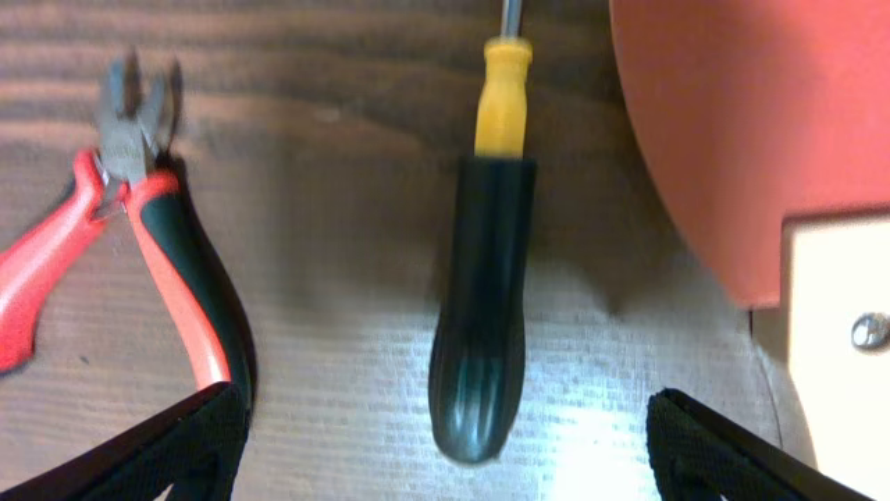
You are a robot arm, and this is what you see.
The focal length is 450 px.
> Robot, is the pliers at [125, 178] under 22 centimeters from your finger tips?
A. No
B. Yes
B. Yes
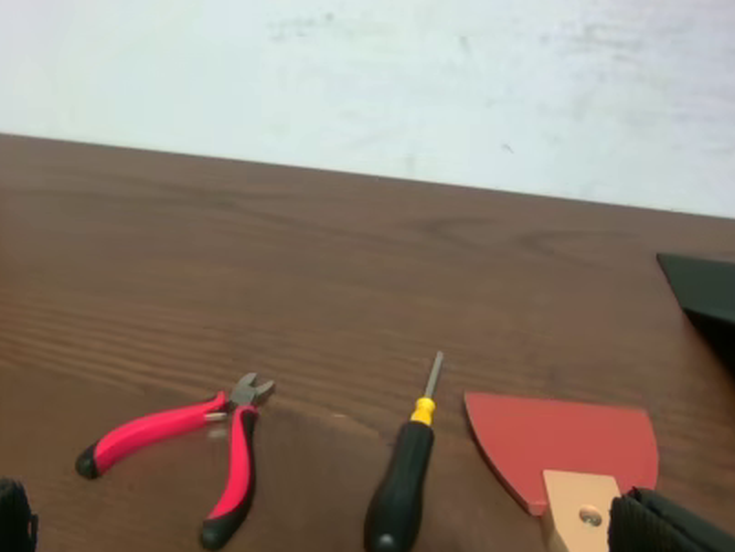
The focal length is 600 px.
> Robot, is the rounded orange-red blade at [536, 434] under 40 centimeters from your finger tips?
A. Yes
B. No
A. Yes
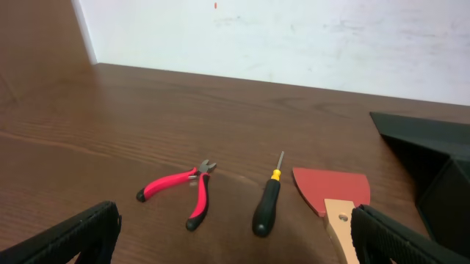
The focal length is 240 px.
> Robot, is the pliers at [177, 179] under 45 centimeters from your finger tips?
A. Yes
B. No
A. Yes
